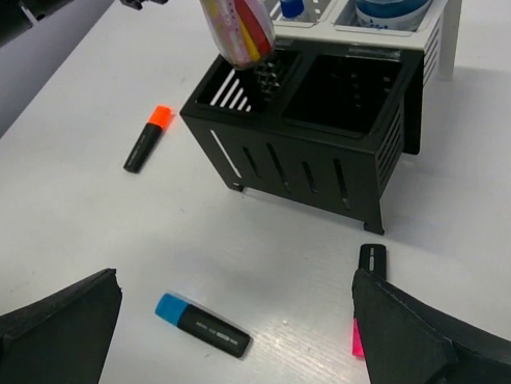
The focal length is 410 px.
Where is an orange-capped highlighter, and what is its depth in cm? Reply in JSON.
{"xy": [160, 120], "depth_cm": 56.2}
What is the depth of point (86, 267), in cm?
49.7
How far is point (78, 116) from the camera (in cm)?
65.2
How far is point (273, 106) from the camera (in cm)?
34.0
